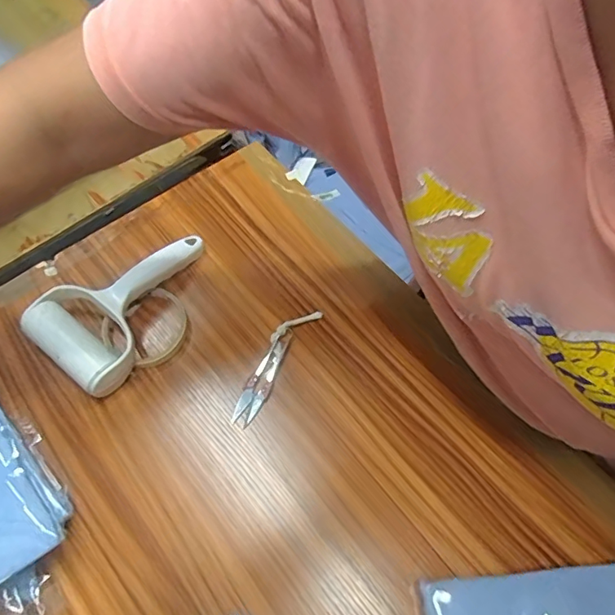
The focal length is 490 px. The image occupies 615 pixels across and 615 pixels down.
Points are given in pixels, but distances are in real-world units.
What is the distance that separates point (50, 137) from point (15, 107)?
0.02 meters

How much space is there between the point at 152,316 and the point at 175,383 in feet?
0.28

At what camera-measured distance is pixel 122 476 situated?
1.433 feet

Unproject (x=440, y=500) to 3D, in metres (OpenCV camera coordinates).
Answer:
(0.118, 0.171, 0.438)

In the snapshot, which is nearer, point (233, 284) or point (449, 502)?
point (449, 502)

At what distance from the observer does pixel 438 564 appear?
0.40 m

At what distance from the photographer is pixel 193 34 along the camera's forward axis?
0.25 metres

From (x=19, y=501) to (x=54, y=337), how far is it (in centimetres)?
14.8

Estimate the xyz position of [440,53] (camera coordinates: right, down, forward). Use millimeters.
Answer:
(57, -110, 211)

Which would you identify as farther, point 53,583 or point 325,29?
point 53,583

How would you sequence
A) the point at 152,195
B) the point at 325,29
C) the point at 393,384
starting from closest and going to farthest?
the point at 325,29, the point at 393,384, the point at 152,195

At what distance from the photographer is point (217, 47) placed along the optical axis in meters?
0.25

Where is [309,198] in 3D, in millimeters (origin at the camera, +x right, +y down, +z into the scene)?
(2, -133, 595)

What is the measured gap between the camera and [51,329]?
0.47m

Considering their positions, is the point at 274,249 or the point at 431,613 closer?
the point at 431,613

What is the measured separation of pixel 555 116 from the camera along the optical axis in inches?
7.52

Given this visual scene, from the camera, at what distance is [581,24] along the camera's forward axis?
17.2 cm

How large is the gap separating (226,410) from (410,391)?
0.18 m

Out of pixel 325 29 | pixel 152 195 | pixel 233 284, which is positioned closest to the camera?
pixel 325 29

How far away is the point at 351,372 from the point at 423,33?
0.34 meters

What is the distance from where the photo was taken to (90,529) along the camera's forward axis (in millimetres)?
415

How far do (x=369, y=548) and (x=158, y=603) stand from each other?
0.584ft

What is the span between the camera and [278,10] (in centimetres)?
23.2
